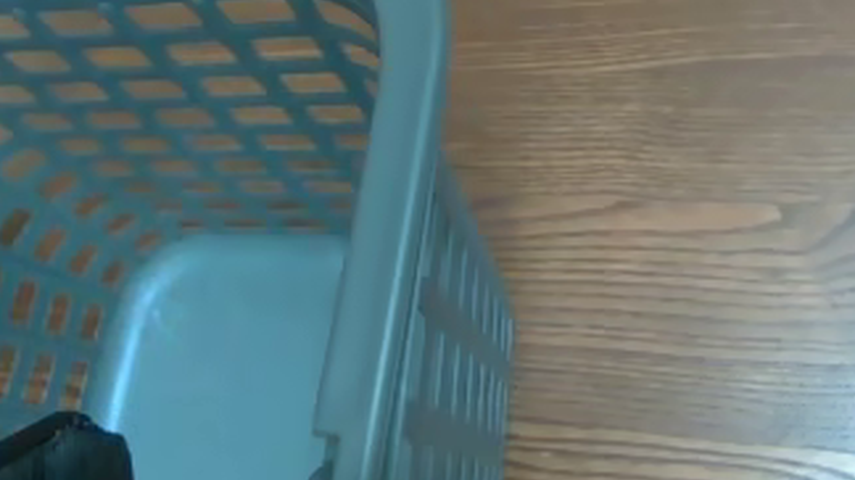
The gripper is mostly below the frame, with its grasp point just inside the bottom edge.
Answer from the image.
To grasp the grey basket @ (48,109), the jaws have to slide left.
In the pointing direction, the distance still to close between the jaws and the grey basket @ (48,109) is 10.4 in.
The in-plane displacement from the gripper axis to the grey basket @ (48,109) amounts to 7.9 in left and 2.6 in down.
